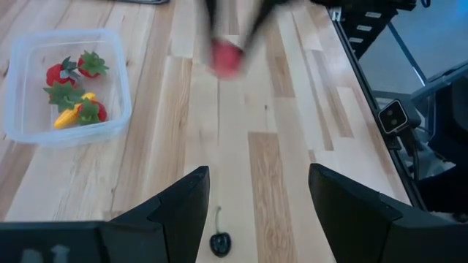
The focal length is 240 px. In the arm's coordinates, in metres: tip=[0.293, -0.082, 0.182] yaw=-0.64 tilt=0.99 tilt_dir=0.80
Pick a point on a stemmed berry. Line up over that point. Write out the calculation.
Stemmed berry: pixel (219, 242)
Where the gripper would land: (211, 250)
Error right in the image: about 0.008 m
Error up in the image: about 0.009 m
Image right, in the arm's axes = (cos(yaw), sin(yaw)) = (cos(-0.64), sin(-0.64)) = (0.802, -0.597)
Image up, in the arm's axes = (-sin(yaw), cos(yaw)) = (0.597, 0.802)
Move = error right * image right + error up * image up = 0.008 * (0.802, -0.597) + 0.009 * (0.597, 0.802) = (0.012, 0.002) m
Goal = tip + move = (0.293, -0.082) + (0.012, 0.002) = (0.305, -0.080) m
Distance to move = sqrt(0.012^2 + 0.002^2) = 0.012 m
Already lined up (within 0.02 m)? 0.012 < 0.02, so yes
